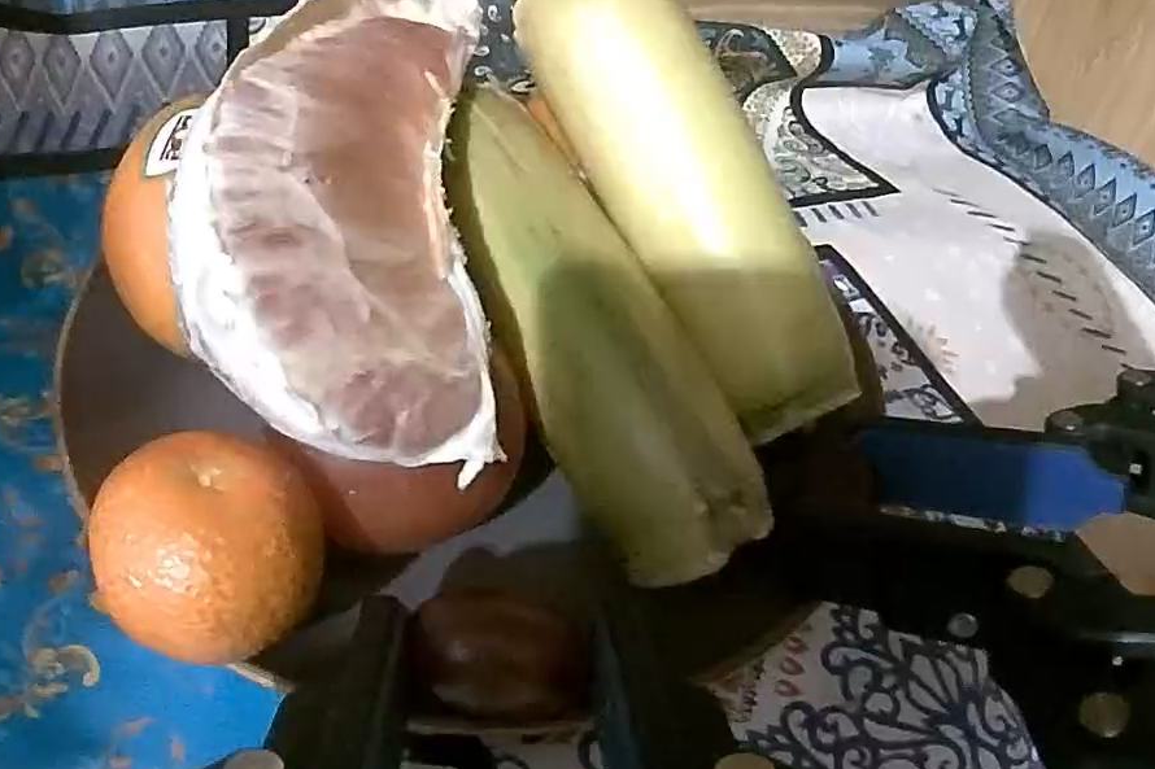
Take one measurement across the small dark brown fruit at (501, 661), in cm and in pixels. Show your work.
Physical size ≈ 2.1 cm
Endpoints: (501, 590), (501, 722)
Apparent size = 722 - 590 = 132 px
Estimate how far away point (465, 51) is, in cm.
15.5
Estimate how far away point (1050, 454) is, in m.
0.12
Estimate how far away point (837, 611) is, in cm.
16.1
